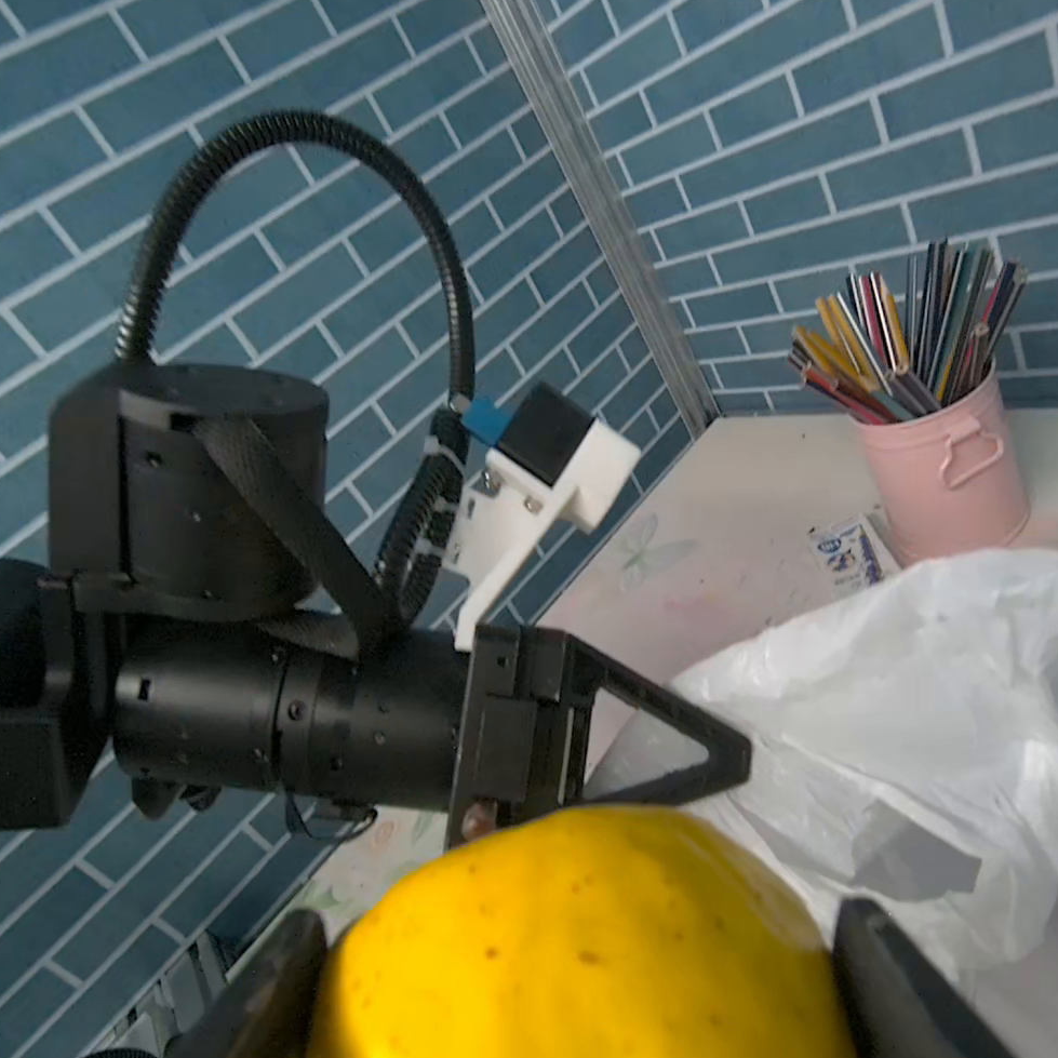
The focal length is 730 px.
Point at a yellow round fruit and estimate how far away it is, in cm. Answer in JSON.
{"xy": [583, 969], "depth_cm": 7.4}
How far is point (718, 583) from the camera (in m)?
0.638
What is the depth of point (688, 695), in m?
0.262
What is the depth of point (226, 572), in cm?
20.5
